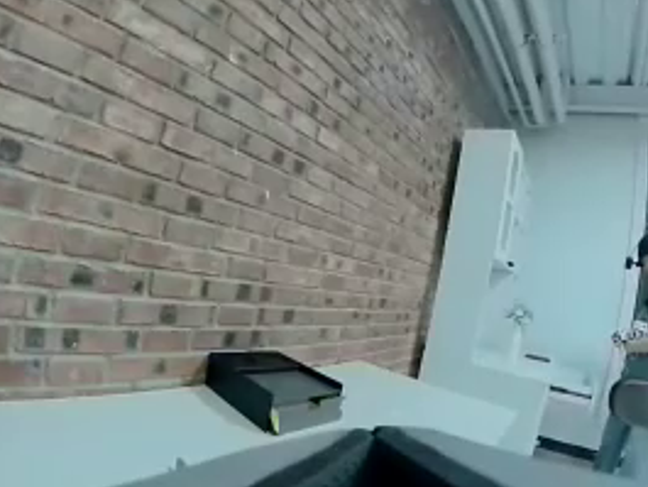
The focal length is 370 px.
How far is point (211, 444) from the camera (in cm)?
56.4
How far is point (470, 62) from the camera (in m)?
1.967
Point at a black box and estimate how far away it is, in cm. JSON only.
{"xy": [275, 392], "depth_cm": 67.6}
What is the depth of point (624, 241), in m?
2.456
